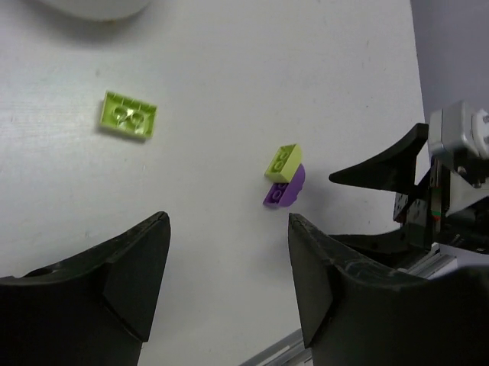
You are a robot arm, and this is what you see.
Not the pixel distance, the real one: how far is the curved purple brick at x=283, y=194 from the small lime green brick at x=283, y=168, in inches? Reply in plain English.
Estimated: 1.3 inches.
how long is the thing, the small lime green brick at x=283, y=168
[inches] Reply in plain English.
That's around 2.1 inches.
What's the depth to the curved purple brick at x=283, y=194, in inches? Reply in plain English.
I'd estimate 14.7 inches.
